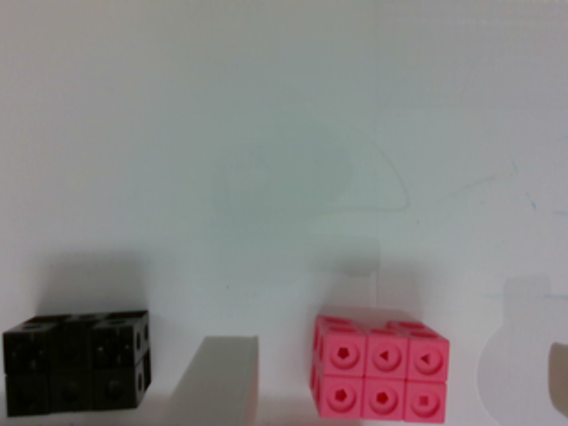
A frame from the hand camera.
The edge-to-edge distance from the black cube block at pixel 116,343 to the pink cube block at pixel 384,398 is 0.10m.
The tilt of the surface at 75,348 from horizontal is 8°.
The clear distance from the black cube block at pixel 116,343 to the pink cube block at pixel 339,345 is 0.08m.
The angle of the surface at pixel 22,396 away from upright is 84°.
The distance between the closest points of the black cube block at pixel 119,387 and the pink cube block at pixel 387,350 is 0.10m.
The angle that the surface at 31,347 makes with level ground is 3°.
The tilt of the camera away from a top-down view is 4°.
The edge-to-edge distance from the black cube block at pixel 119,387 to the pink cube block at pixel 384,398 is 0.10m.
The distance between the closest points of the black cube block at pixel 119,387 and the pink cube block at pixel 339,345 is 0.08m.
